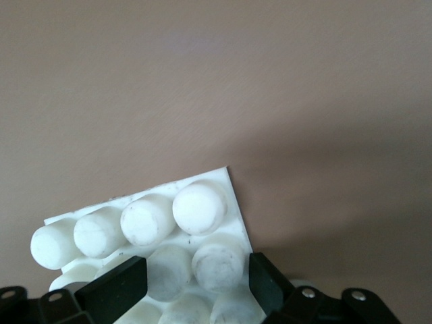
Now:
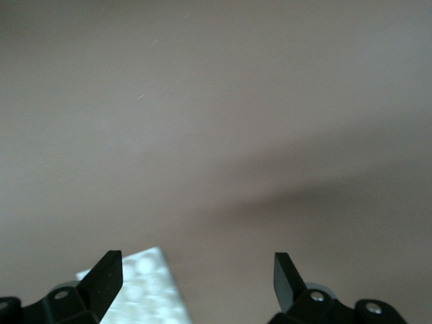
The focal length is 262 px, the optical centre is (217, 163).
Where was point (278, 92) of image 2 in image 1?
out of view
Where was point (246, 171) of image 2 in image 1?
[284, 95]
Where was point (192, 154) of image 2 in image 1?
[155, 67]
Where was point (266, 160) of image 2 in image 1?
[337, 61]
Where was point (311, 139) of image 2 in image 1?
out of view
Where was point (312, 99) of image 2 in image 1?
out of view
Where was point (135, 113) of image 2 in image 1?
out of view
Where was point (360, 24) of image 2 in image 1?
out of view
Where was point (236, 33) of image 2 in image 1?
out of view
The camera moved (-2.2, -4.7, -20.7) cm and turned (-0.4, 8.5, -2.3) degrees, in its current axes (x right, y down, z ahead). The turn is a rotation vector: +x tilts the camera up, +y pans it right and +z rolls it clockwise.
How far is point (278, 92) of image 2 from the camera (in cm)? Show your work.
In image 1: out of view, so can't triangulate
Estimated depth ~ 33.7 cm
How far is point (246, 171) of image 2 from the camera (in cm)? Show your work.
In image 1: (284, 95)
Lens distortion: small
Without the rotation = (284, 95) rotated by (0.4, -8.5, 2.3) degrees = (247, 97)
Disparity in y = 97 - 171 = -74 px
Pixels from centre = 97 - 163 = -66 px
Depth = (focal length * move down - pixels from centre * move ahead) / disparity = (262 * (-4.7) - (-66) * (-20.7)) / (-74) = (-1231.4 - 1366.2) / (-74) = -2597.6 / (-74) = 35.1 cm
